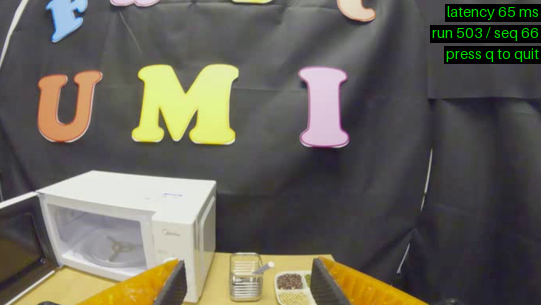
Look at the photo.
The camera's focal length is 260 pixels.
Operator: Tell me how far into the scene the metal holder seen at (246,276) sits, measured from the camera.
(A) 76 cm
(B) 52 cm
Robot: B
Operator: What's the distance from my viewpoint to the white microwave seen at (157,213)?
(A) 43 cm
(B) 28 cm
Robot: A
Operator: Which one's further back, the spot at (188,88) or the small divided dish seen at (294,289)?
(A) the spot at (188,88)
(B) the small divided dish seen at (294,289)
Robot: A
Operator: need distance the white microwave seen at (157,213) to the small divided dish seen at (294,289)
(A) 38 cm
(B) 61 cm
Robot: A
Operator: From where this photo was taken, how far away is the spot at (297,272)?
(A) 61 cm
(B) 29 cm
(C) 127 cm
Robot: A
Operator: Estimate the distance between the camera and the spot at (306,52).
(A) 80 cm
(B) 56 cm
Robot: A
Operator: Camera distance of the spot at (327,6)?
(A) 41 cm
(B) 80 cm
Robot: B
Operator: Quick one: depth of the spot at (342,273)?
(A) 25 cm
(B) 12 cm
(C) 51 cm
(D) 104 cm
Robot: B
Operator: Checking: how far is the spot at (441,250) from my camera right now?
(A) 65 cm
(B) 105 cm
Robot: A
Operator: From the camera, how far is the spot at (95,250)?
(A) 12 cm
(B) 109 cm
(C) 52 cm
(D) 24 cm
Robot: C
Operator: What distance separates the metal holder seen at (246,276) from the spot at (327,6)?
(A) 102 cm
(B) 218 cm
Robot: A
